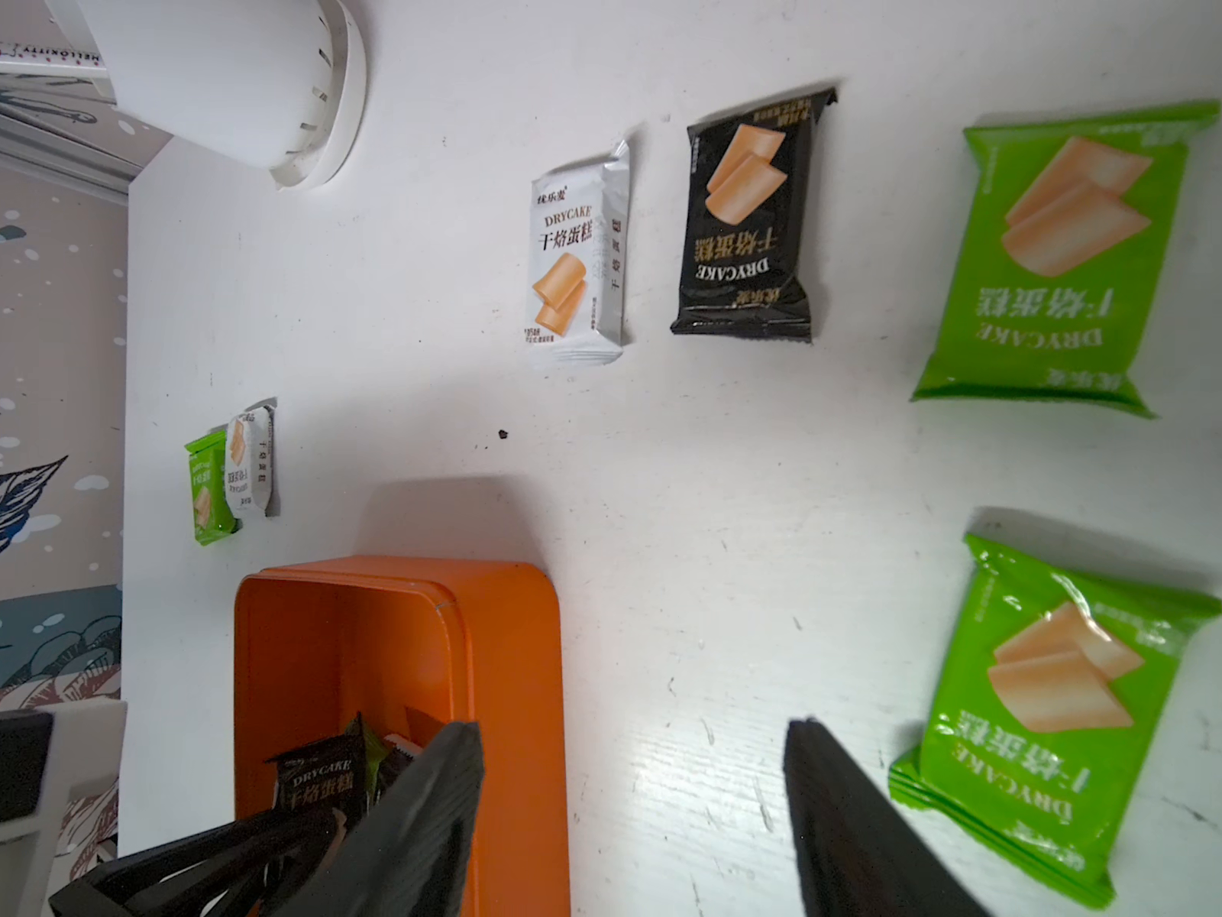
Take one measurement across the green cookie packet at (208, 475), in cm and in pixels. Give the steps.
Actual span ≈ 8.2 cm
Opposite edges: (204, 436), (216, 539)
Span in pixels = sqrt((216 - 204)^2 + (539 - 436)^2) = 104 px
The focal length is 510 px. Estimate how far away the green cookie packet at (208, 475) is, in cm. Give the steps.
Depth = focal length * actual span / span in pixels = 510 * 8.2 / 104 = 40.2 cm
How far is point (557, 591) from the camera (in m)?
0.238
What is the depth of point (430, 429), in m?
0.290
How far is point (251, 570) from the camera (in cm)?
39.7
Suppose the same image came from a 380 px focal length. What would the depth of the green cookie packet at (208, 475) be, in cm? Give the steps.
Depth = focal length * actual span / span in pixels = 380 * 8.2 / 104 = 30.0 cm
